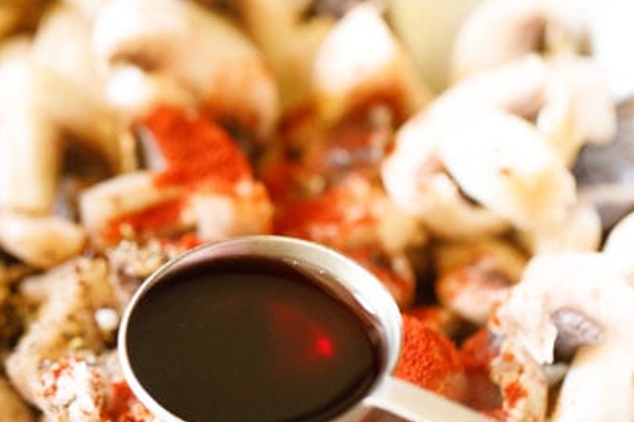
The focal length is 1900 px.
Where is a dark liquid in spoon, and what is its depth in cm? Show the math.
Position in the image: (251, 347)
Edge pixels: (126, 334), (380, 363)
Apparent span = √((380 - 126)² + (363 - 334)²) = 256 px
Physical span ≈ 4.4 cm
Depth = focal length · physical span / apparent span = 1900 · 4.4 / 256 = 32.7 cm
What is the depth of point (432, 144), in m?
0.364
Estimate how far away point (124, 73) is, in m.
0.375
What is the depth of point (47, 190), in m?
0.368
